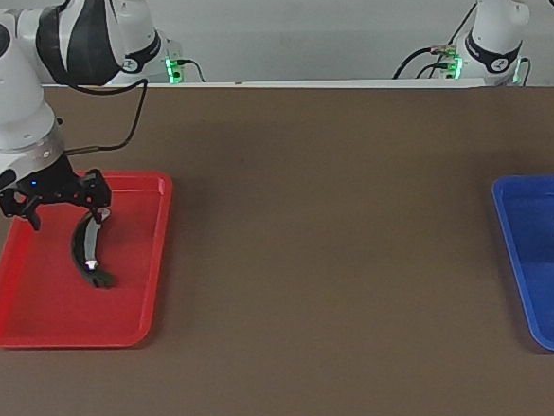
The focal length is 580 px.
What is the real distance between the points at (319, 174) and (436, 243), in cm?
25.3
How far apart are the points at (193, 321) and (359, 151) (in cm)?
45.8
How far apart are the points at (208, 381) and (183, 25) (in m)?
1.310
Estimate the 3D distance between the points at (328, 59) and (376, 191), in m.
1.034
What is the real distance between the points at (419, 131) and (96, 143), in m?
0.643
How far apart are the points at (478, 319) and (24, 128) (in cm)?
71.9
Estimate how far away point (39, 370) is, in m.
0.881
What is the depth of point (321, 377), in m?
0.885
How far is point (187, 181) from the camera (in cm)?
109.7
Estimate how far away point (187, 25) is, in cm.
185.7
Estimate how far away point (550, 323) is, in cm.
93.8
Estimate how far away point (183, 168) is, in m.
1.112
